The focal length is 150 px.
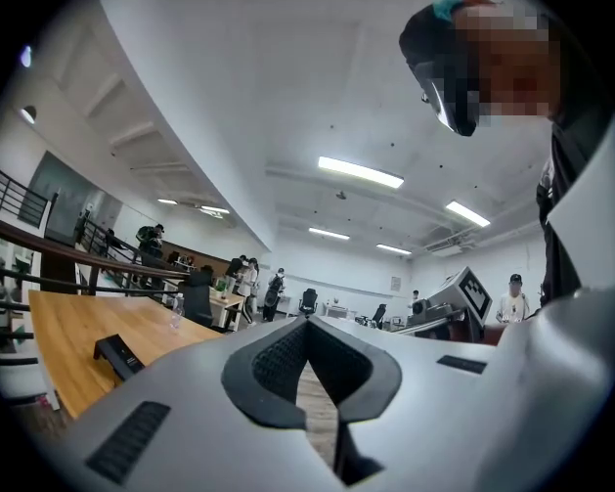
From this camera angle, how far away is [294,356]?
0.279 feet

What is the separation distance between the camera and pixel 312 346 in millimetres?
93

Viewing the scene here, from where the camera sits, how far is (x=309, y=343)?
94 mm

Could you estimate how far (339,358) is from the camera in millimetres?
70

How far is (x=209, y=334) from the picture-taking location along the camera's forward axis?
0.57 metres
